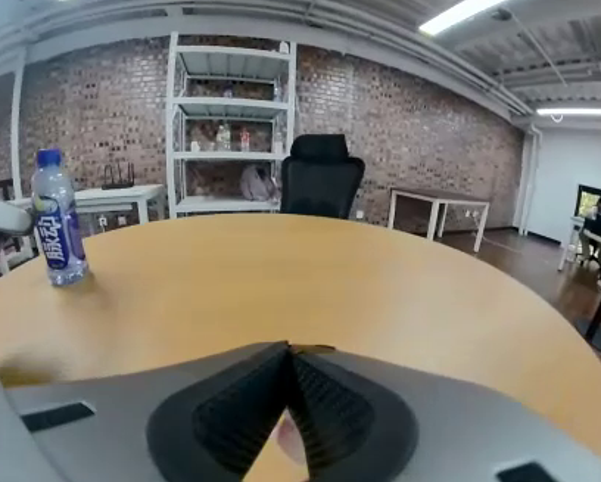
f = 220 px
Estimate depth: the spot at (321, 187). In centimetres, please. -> 128cm
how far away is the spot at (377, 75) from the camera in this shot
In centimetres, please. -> 248cm
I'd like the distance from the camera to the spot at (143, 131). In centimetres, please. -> 193cm
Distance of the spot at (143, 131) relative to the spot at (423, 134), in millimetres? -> 3674mm
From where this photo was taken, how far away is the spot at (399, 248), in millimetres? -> 509mm
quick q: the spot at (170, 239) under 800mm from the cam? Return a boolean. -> true
